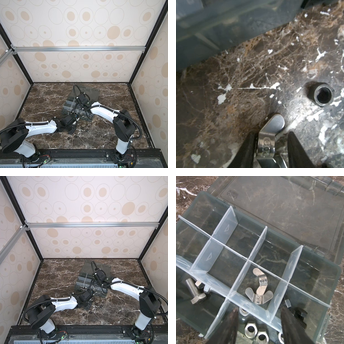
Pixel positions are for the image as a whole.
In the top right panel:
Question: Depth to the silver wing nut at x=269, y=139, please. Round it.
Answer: 9 centimetres

